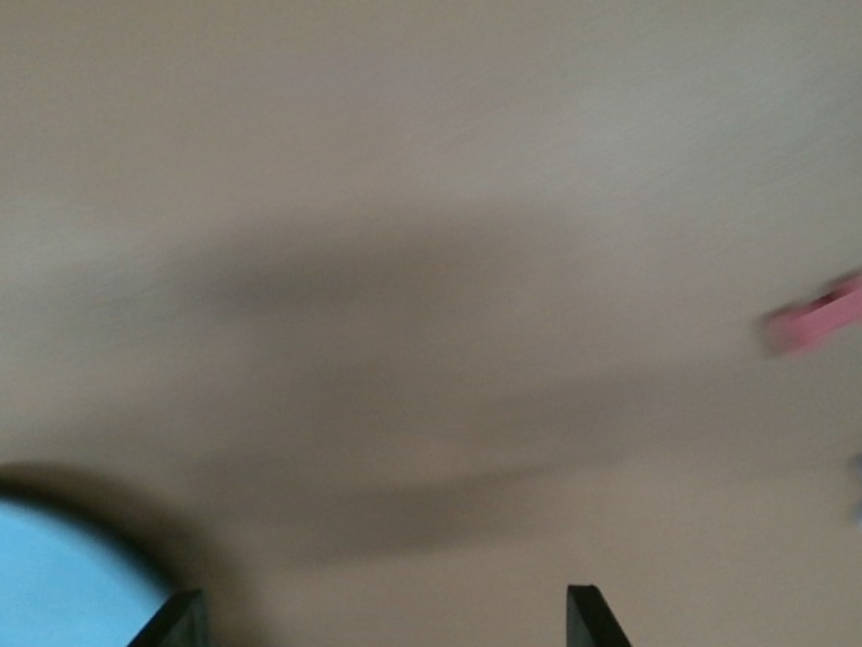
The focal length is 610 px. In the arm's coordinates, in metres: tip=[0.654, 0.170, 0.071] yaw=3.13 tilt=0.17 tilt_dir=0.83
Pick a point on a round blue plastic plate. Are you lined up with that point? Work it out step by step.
Round blue plastic plate: at (33, 598)
Going straight down, the gripper lands at: (420, 484)
Gap right in the image ≈ -0.164 m
Gap up in the image ≈ -0.055 m
Image right, in the arm's axes = (cos(yaw), sin(yaw)) = (cos(3.13), sin(3.13)) = (-1.000, 0.012)
Image up, in the arm's axes = (-sin(yaw), cos(yaw)) = (-0.012, -1.000)
Move = gap right × image right + gap up × image up = -0.164 × (-1.000, 0.012) + (-0.055) × (-0.012, -1.000) = (0.165, 0.053) m
New position = tip + move = (0.654, 0.170) + (0.165, 0.053) = (0.819, 0.223) m
Length of the move = √(0.165² + 0.053²) = 0.173 m
Lined up (within 0.02 m)? 0.173 ≥ 0.02, so no
